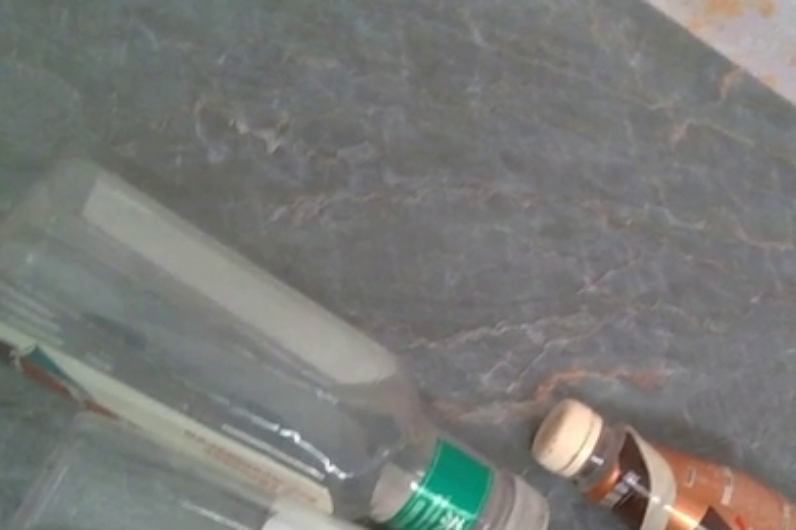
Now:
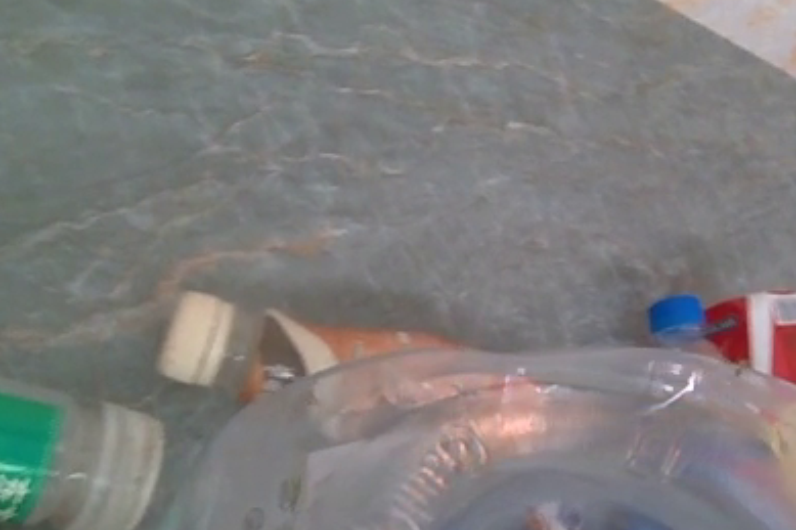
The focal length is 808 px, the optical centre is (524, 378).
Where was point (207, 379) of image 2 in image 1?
[570, 472]
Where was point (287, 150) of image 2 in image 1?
[642, 299]
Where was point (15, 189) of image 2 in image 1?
[460, 297]
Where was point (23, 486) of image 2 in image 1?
[460, 523]
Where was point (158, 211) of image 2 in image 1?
[547, 331]
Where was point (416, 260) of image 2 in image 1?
[723, 407]
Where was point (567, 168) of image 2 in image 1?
out of view
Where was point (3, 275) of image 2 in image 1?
[442, 360]
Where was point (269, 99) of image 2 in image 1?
[634, 256]
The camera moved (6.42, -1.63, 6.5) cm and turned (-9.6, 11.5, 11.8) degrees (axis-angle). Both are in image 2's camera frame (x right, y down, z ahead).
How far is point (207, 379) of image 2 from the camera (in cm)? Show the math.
Same point in image 1: (570, 472)
Lens distortion: small
Without the rotation = (570, 472) rotated by (9.6, -11.5, -11.8) degrees = (412, 342)
Disparity in x = 412 - 207 = 205 px
Pixels from centre = 412 - 524 = -112 px
Depth = (focal length · move right - pixels from centre · move ahead) / disparity = (808 · 6.42 - (-112) · 6.5) / 205 = (5187.36 - (-728)) / 205 = 5915.36 / 205 = 28.9 cm
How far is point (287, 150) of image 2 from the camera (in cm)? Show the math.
Same point in image 1: (642, 299)
Lens distortion: small
Without the rotation = (642, 299) rotated by (9.6, -11.5, -11.8) degrees = (448, 154)
Disparity in x = 448 - 287 = 161 px
Pixels from centre = 448 - 524 = -76 px
Depth = (focal length · move right - pixels from centre · move ahead) / disparity = (808 · 6.42 - (-76) · 6.5) / 161 = (5187.36 - (-494)) / 161 = 5681.36 / 161 = 35.3 cm
